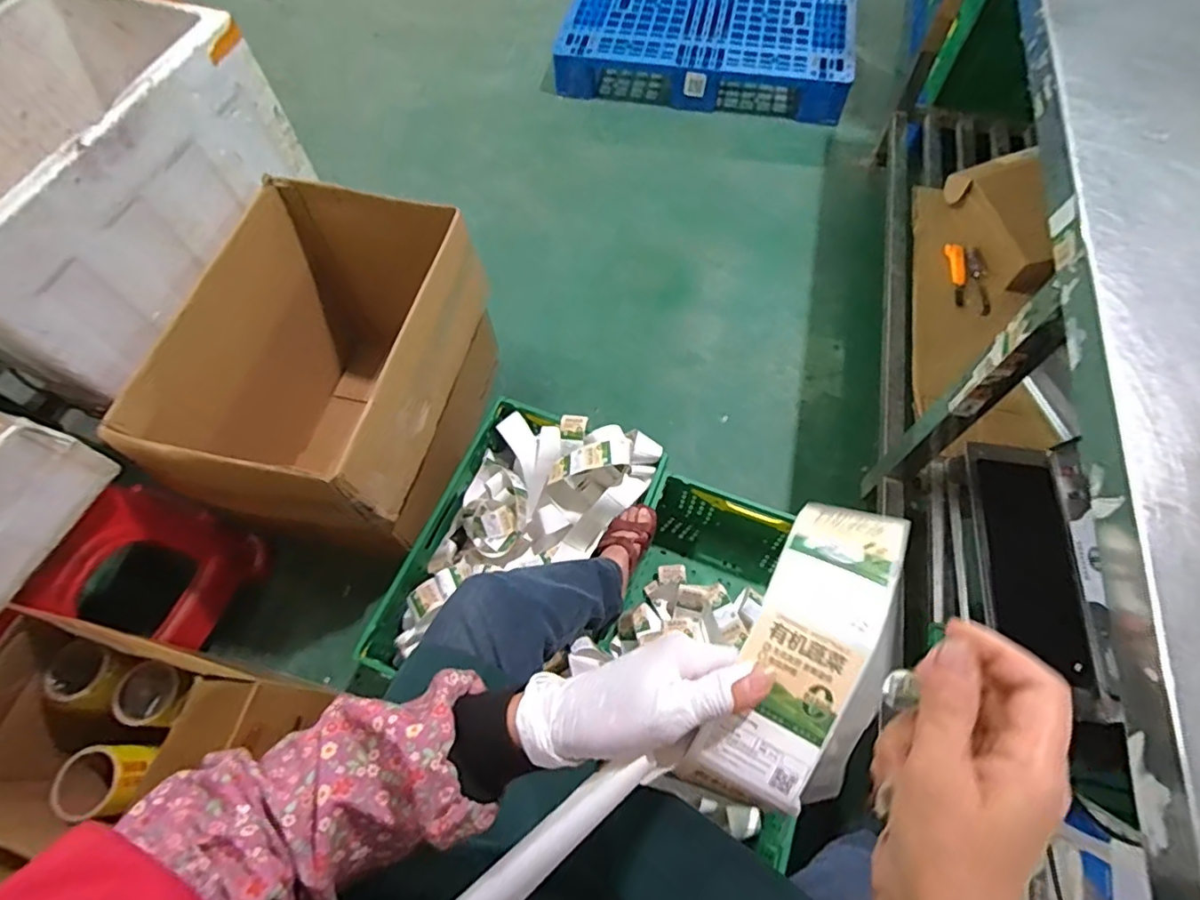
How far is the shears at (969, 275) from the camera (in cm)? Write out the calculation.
Edges: (964, 246), (981, 315)
True size parallel to the image plane ≈ 17.0 cm
Apparent size = √((981 - 964)² + (315 - 246)²) = 71 px
Focal length ≈ 580 px
Depth = focal length × true size / apparent size = 580 × 17.0 / 71 = 138.9 cm
